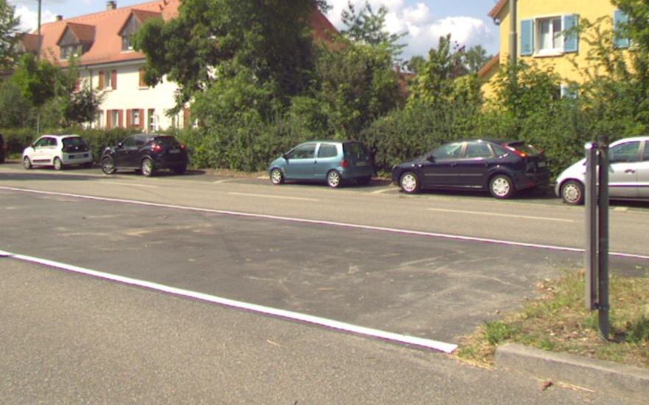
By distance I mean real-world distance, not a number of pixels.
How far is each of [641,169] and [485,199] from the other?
3.99 metres

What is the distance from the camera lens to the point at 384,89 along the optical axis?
2397 cm

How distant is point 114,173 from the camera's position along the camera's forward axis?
2914 centimetres

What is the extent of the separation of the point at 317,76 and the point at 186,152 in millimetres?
7833

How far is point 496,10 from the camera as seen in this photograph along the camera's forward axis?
30.4 metres

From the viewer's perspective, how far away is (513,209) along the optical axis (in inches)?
644

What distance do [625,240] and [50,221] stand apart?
8.72m

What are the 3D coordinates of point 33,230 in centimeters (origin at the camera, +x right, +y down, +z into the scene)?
(-423, 40, 1059)

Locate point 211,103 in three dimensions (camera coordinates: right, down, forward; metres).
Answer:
(-4.56, -3.90, 29.17)

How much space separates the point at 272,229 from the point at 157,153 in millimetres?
16948

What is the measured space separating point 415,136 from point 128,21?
34741 mm

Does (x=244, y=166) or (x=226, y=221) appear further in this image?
(x=244, y=166)

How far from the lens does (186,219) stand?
41.5 feet

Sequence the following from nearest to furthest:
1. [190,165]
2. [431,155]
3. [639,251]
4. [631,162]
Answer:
1. [639,251]
2. [631,162]
3. [431,155]
4. [190,165]

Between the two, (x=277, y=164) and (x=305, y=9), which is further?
(x=305, y=9)

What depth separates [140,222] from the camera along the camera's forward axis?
11.8 m

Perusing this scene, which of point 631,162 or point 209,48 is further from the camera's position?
point 209,48

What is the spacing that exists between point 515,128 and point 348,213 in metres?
8.57

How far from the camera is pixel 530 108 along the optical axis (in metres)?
20.7

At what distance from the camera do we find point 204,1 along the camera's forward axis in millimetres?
26481

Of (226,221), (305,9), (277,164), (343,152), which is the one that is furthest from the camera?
(305,9)

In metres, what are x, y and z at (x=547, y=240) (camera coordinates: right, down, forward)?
(3.10, 0.49, 10.45)

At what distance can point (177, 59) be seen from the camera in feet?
98.9
